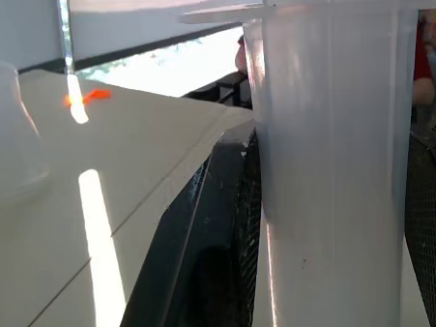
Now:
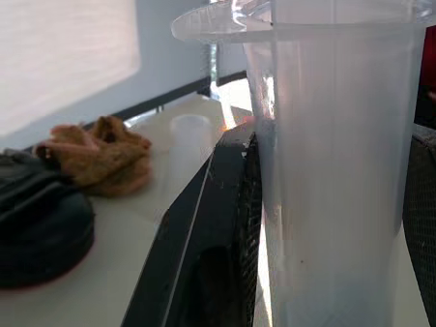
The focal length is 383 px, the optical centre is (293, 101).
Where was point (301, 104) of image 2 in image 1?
moved
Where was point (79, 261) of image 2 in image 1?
out of view
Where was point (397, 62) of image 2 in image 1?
moved
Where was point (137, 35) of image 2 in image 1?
out of view
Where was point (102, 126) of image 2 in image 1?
out of view
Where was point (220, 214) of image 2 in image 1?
on the gripper
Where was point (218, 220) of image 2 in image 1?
on the gripper
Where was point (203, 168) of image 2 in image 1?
on the gripper
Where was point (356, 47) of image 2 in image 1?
moved
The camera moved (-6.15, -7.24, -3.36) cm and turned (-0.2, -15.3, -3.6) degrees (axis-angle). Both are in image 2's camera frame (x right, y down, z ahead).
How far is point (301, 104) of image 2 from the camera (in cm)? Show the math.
Match in image 1: it moved, so can't triangulate
Depth ~ 7.7 cm
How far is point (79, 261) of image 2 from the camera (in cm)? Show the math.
Match in image 1: out of view, so can't triangulate
Depth ~ 41.4 cm
